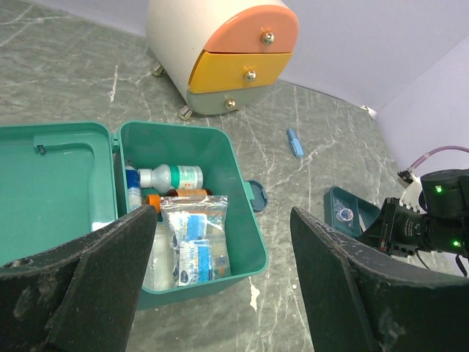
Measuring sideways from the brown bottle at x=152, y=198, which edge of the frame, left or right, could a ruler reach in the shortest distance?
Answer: left
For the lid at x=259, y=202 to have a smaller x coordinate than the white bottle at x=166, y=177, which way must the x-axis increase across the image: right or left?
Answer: left
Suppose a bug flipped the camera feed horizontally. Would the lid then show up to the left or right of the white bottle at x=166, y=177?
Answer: left
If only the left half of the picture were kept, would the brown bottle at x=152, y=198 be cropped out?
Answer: no
